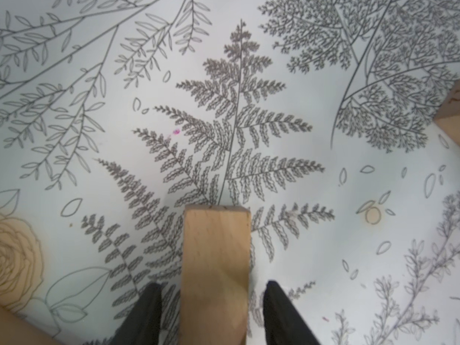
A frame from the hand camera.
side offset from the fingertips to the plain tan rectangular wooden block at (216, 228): 0.3 cm to the right
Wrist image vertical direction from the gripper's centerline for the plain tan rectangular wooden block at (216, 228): up
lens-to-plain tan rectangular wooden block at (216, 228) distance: 9.0 cm
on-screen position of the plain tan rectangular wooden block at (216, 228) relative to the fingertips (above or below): above
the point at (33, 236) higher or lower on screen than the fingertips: higher
